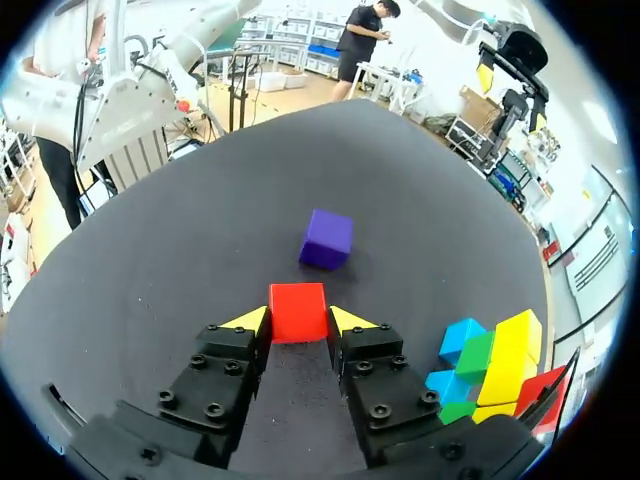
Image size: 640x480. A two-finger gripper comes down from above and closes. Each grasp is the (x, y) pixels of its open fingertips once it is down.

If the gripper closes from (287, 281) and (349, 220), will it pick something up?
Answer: Yes

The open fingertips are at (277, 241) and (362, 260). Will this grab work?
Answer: Yes

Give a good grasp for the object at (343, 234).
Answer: [[289, 236], [355, 255]]

